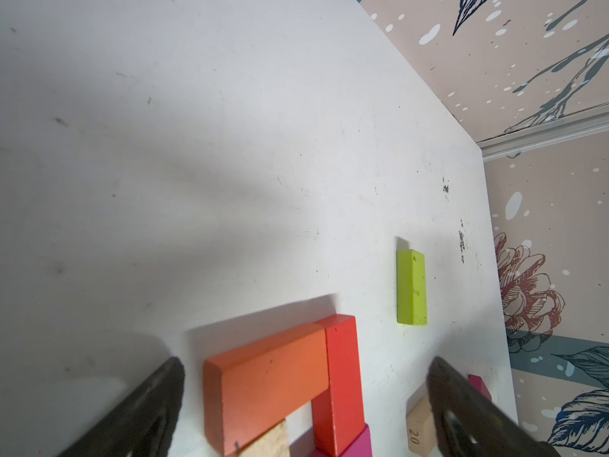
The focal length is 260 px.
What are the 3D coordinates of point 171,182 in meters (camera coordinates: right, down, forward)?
(-0.054, -0.017, 0.104)

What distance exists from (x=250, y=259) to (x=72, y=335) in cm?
6.7

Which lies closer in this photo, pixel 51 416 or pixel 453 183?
pixel 51 416

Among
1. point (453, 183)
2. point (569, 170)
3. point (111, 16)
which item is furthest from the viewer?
point (569, 170)

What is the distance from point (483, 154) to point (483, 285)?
359 millimetres

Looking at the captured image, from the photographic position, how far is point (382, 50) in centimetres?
27.2

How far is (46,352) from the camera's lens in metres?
0.07

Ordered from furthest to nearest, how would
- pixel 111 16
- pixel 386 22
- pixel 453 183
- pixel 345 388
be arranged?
pixel 453 183 → pixel 386 22 → pixel 345 388 → pixel 111 16

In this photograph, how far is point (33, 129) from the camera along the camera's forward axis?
0.08 metres

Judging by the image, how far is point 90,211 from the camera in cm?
8.4

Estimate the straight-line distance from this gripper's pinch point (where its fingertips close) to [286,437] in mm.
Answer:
42

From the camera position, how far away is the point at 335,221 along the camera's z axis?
0.590 ft

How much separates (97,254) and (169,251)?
0.02 meters

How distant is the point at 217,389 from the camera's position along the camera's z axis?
0.10 meters

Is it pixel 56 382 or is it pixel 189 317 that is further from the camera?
pixel 189 317

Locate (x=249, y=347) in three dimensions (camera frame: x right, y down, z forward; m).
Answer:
(-0.025, 0.050, 0.116)

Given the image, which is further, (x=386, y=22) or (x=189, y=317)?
(x=386, y=22)

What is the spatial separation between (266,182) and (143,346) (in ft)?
0.28

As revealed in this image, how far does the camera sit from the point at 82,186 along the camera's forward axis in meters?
0.08

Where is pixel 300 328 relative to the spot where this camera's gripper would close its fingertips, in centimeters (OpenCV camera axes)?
(-0.2, 0.0, 3.9)

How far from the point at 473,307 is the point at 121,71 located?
19.63 inches

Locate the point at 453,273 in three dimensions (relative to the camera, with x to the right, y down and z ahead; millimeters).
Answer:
(209, 59, 362)

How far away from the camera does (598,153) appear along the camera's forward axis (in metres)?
0.54

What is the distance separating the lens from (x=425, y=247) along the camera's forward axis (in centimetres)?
29.6

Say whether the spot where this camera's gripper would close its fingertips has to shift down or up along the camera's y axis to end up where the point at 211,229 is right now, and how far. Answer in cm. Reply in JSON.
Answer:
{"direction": "up", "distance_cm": 4.8}

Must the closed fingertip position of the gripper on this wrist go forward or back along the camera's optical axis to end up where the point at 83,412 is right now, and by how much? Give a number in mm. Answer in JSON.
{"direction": "back", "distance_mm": 18}
